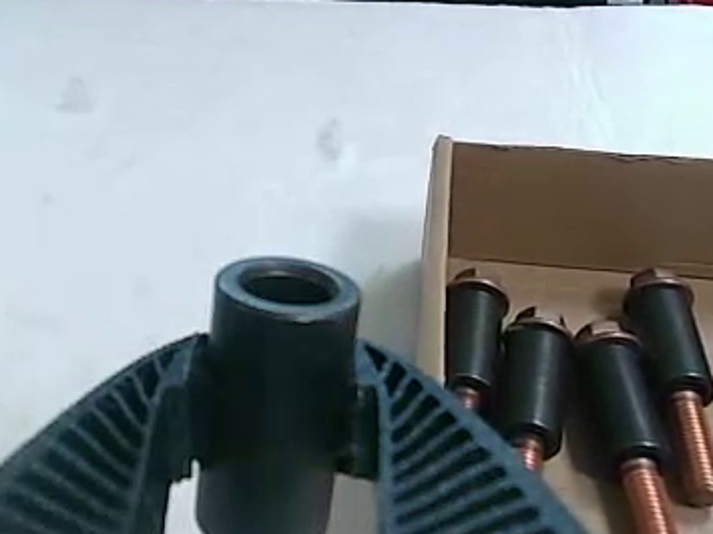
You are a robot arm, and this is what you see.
**Question:** The spot at pixel x=350, y=51 to the spot at pixel x=153, y=292, how far, in centimeters?
**Answer:** 16.9 centimeters

**Question:** Compare the depth of the spot at pixel x=406, y=241 and the spot at pixel x=87, y=101; which is closer to the camera?
**Answer:** the spot at pixel x=406, y=241

**Question:** Depth estimate for the spot at pixel x=350, y=51, please. Answer in centimeters.
**Answer:** 40.9 centimeters

**Question:** In this picture, how far from the camera is the spot at pixel x=252, y=340, in centimeters?
**Answer:** 12.3 centimeters

**Question:** Camera distance of the spot at pixel x=157, y=25, in centimeters?
**Answer:** 42.5 centimeters

**Question:** Depth of the spot at pixel x=153, y=292 from the viewer, in centimeters?
**Answer:** 29.5 centimeters

**Question:** Find the depth of the spot at pixel x=456, y=63. Answer in centimeters.
**Answer:** 40.3 centimeters

